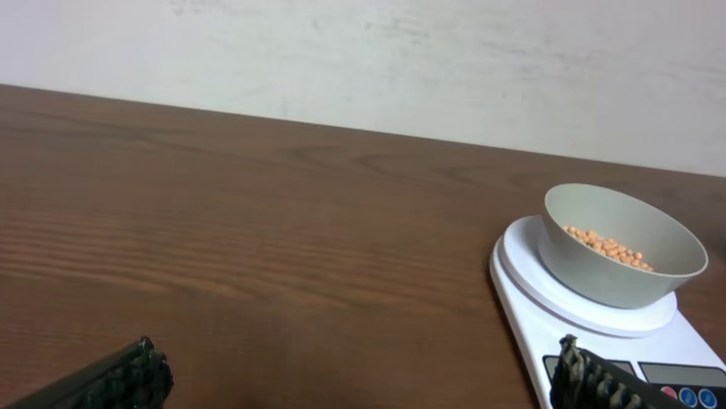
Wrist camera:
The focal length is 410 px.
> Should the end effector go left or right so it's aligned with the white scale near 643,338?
Right
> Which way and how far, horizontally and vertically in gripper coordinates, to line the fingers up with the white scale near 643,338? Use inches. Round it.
Right by 8 in and down by 5 in
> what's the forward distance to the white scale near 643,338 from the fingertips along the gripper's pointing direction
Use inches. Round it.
6 in
